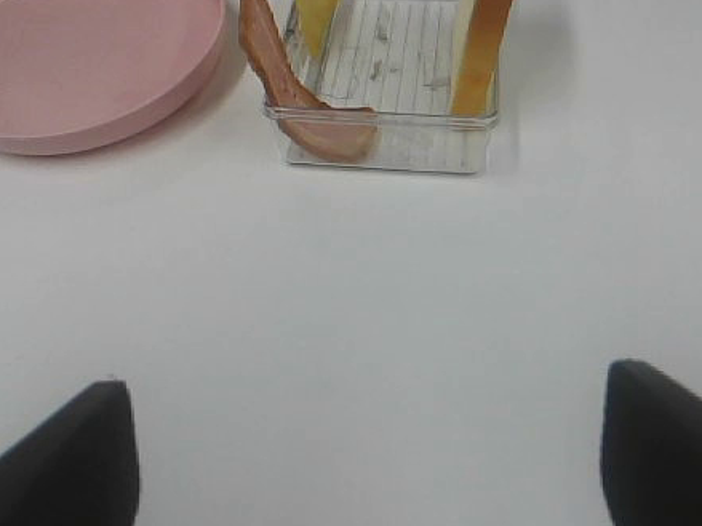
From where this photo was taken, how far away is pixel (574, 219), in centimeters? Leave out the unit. 44.6
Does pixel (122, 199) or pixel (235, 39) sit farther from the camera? pixel (235, 39)
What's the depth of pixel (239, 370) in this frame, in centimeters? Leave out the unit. 39.9
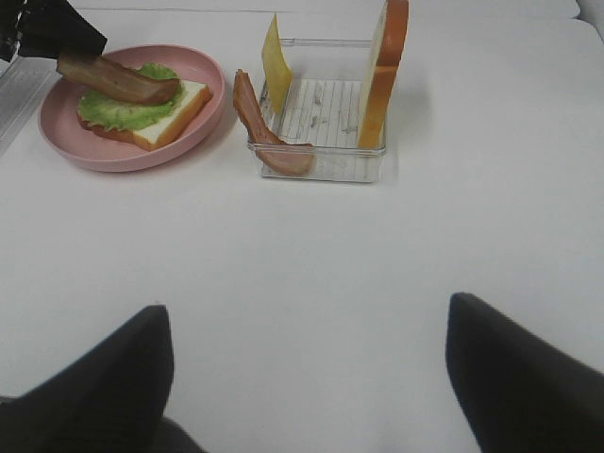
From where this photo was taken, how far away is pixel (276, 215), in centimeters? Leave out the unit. 45.2
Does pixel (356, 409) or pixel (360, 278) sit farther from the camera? pixel (360, 278)
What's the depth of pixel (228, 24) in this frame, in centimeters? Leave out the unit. 68.1
